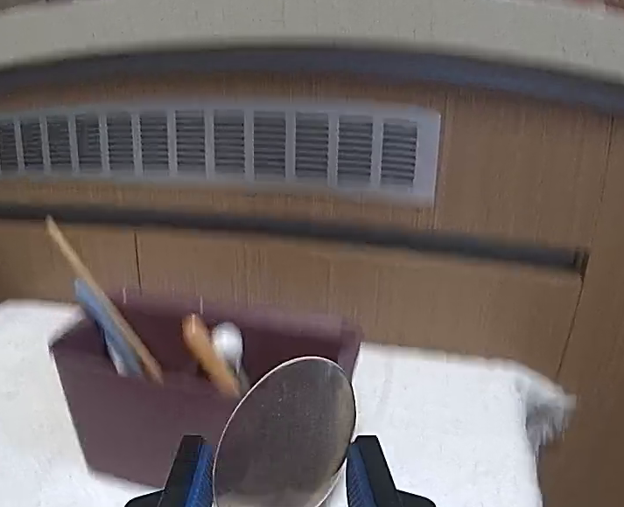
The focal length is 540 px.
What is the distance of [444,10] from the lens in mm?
379

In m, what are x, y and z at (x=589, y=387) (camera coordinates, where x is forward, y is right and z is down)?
(0.489, 0.286, 0.130)

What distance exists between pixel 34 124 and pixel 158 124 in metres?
0.149

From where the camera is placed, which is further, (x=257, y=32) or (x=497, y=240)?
(x=497, y=240)

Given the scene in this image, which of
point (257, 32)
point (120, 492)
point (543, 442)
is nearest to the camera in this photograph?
point (120, 492)

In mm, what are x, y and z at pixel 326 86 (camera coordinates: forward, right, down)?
(441, 14, -141)

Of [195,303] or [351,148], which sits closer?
[195,303]

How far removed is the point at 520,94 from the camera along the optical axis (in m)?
0.412

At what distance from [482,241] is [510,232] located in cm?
2.7

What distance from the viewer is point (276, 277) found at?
1.688 ft

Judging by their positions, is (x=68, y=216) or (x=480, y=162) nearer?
(x=480, y=162)

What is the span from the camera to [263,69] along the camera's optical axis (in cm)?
44.5

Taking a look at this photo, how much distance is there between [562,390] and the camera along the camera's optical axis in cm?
49.5

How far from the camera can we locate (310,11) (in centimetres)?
39.8

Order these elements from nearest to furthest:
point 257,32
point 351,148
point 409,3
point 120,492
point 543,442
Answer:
point 120,492 → point 409,3 → point 257,32 → point 351,148 → point 543,442

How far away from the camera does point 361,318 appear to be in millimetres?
512

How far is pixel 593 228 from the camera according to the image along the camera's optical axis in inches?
17.18

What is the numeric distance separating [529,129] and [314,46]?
0.190 m

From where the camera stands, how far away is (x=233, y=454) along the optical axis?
0.383 ft

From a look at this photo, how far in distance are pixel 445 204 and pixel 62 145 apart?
378 mm

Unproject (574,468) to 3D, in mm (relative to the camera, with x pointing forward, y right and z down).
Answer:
(525, 302, 234)

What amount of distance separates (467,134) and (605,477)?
16.64 inches

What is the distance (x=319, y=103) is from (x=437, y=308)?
21.3 centimetres
